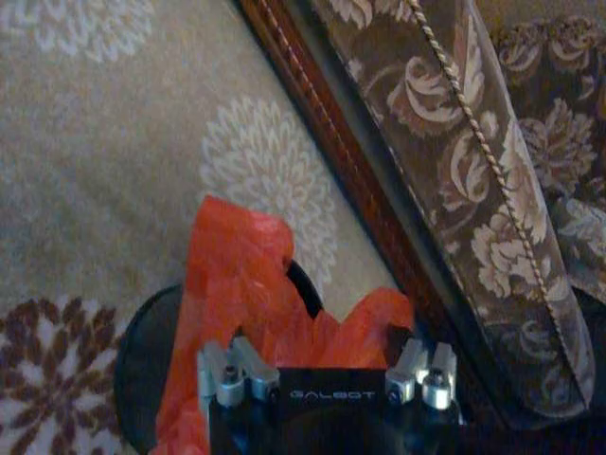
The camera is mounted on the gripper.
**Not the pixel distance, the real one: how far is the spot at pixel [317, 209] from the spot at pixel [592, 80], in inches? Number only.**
39.5

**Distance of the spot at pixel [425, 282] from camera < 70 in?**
Yes.

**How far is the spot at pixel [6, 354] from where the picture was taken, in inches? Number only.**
15.7

